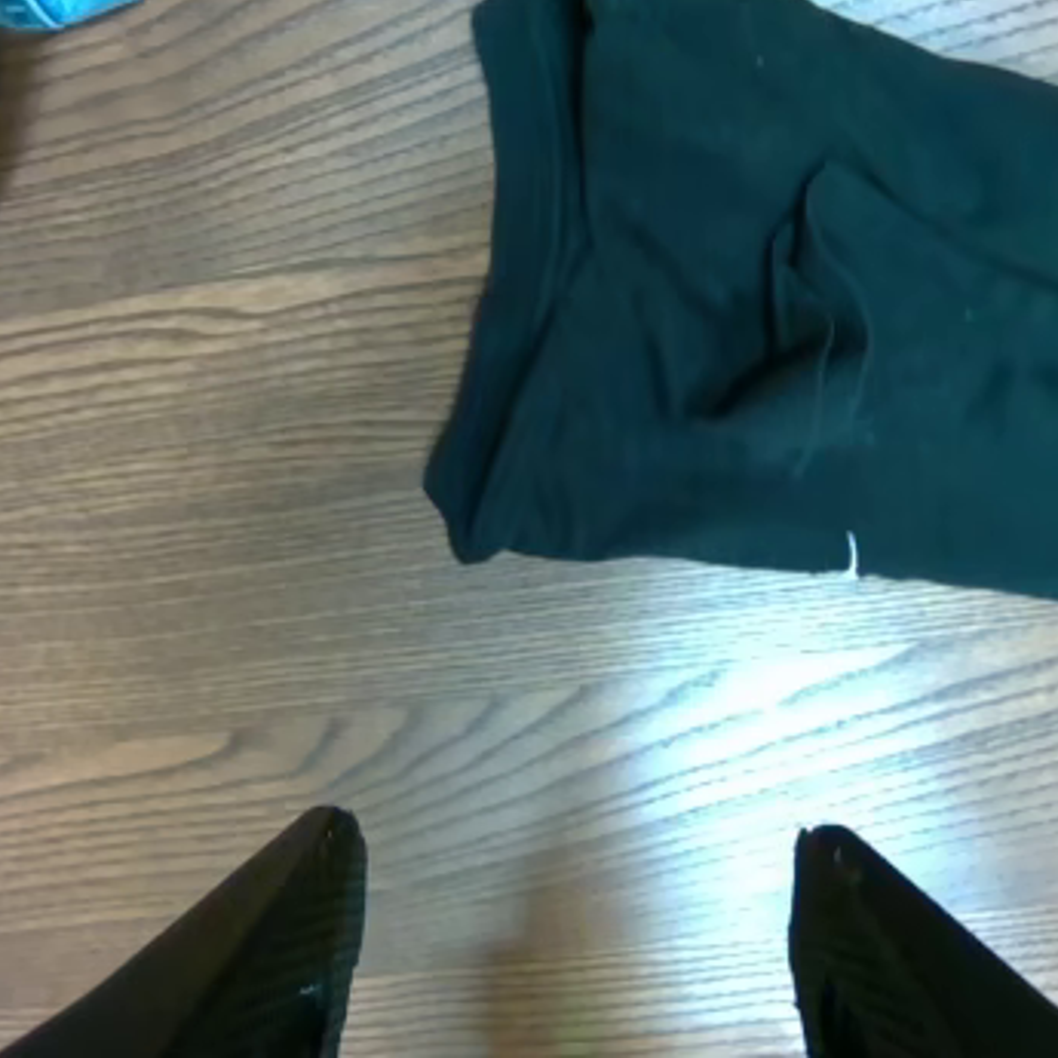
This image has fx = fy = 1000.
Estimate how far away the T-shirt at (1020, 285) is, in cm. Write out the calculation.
Real size ≈ 16.0 cm
Edge pixels: (991, 587), (1041, 83)
Size in the image = √((1041 − 991)² + (587 − 83)²) = 506 px
Distance = focal length × real size ÷ size in the image = 1000 × 16.0 ÷ 506 = 31.6 cm
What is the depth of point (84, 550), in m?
0.354
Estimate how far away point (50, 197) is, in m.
0.315
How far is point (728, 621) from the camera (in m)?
0.352
